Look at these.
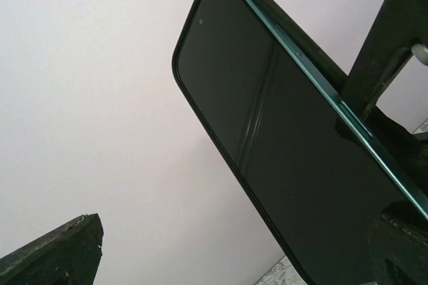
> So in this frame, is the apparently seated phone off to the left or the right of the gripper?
right
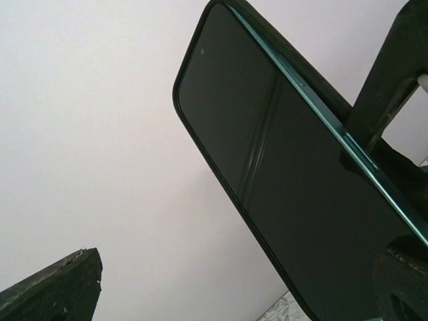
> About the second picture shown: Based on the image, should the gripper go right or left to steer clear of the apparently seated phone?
left
